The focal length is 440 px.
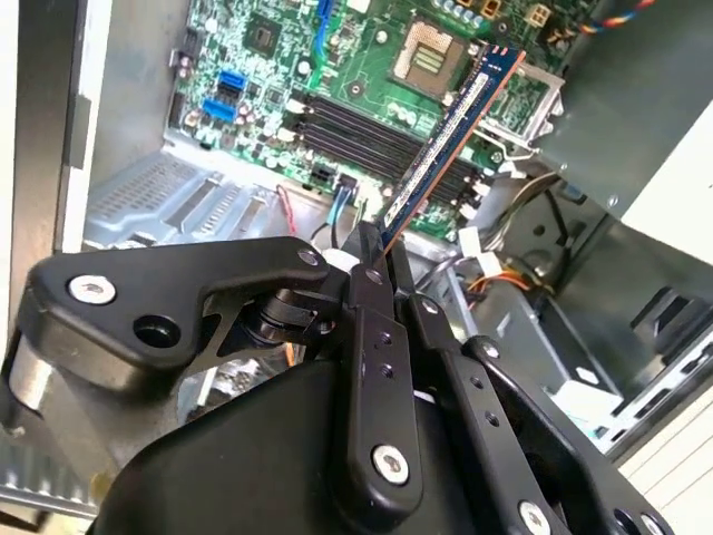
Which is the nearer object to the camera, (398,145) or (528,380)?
(528,380)

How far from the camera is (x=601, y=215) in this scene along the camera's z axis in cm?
36.6

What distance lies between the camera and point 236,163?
0.35 meters

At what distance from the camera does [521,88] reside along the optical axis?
31.0cm

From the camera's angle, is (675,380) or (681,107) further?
(675,380)

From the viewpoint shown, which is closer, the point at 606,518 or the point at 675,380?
the point at 606,518

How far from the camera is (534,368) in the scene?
285 millimetres

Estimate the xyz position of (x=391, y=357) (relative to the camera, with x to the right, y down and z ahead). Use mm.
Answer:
(7, 18, 89)

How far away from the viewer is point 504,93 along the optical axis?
312 millimetres

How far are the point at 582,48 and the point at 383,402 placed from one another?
32.0cm

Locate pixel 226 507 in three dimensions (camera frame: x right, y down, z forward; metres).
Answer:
(-0.016, 0.030, 0.054)

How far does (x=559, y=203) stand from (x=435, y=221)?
0.342ft

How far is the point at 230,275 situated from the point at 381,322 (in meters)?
0.04

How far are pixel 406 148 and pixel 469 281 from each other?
4.90 inches

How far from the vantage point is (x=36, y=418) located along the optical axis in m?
0.07

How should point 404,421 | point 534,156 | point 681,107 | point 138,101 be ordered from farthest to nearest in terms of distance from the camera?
1. point 534,156
2. point 138,101
3. point 681,107
4. point 404,421

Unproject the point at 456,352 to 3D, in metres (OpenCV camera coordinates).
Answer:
(0.025, 0.021, 0.110)

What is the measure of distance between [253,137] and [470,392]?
28.9 centimetres

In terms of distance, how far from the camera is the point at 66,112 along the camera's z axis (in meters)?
0.17

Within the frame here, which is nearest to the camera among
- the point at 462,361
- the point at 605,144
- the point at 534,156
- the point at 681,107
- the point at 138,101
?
the point at 462,361

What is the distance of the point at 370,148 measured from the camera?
0.33 metres

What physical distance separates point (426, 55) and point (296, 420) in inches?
11.47

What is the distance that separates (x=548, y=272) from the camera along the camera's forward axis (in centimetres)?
39.1
